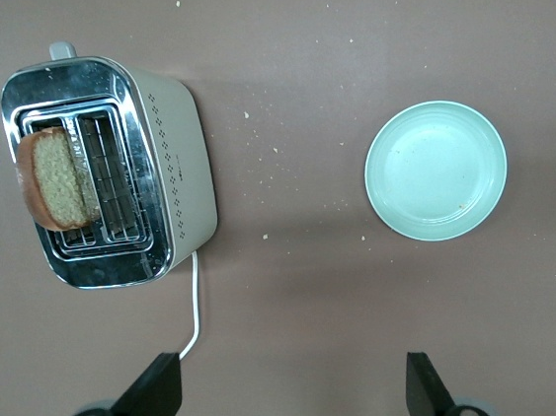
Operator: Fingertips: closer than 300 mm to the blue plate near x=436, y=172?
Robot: No
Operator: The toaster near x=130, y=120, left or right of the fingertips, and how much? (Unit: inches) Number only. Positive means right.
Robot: -7.2
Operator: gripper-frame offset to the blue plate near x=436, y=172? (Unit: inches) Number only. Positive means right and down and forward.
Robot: [7.0, -3.6, 15.7]
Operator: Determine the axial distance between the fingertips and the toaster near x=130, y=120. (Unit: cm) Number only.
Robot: 23.8
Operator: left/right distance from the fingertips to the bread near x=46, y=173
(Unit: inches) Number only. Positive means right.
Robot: -10.1
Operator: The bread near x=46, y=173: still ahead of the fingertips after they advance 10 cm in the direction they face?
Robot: Yes
